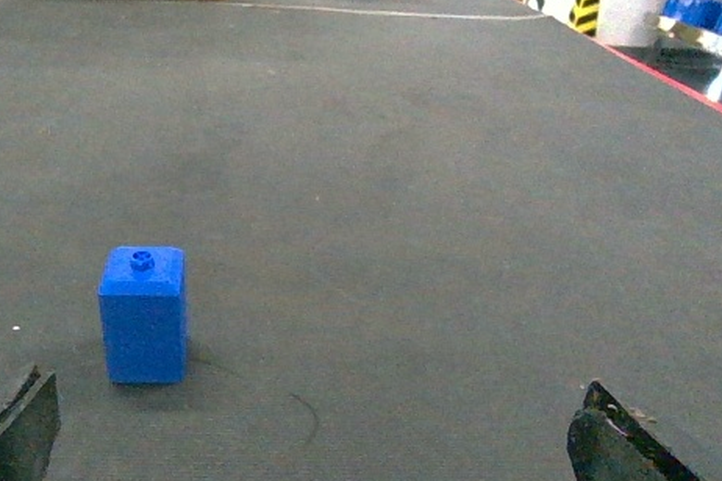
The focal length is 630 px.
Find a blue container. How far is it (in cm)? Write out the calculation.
Pixel: (141, 289)
Opposite edges: (142, 247), (142, 383)
Apparent span = 383 - 247 = 136 px
Real span: about 8.3 cm
Depth = focal length * real span / apparent span = 630 * 8.3 / 136 = 38.4 cm
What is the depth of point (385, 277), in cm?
49.8
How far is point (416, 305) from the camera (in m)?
0.466
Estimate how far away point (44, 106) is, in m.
0.798
